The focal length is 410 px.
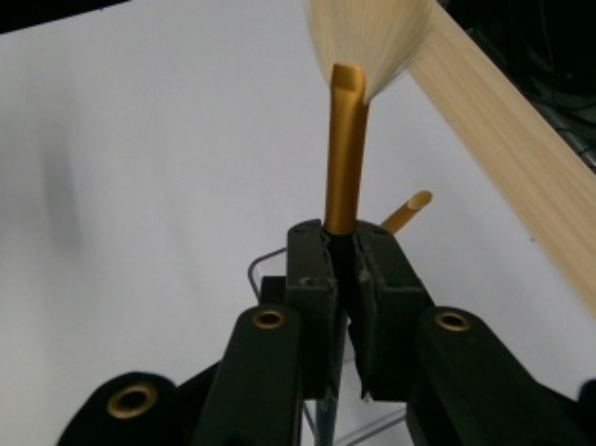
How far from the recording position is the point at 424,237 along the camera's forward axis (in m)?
0.303

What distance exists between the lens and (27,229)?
315 millimetres

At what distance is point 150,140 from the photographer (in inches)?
13.85

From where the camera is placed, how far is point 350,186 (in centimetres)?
9.1

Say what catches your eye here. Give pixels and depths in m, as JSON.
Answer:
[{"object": "fan brush", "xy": [345, 155], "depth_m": 0.088}]

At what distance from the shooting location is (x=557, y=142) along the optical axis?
37.4 centimetres

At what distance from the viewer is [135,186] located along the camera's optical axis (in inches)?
13.01

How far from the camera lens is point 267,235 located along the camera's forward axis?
30.6cm

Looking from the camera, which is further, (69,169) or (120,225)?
(69,169)

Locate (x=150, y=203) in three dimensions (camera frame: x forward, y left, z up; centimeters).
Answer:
(32.2, 11.6, 1.6)

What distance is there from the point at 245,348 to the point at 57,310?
10.89 inches

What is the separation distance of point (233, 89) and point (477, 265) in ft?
0.836

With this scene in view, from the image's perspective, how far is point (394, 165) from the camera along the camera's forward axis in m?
0.333

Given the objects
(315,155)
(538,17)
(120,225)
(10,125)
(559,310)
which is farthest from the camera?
(538,17)

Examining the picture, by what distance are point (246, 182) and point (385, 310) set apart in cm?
26.6

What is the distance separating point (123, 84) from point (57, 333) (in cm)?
23.3

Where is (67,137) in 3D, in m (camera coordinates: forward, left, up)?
(0.357, 0.202, 0.075)

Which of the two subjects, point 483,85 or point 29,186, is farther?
point 483,85
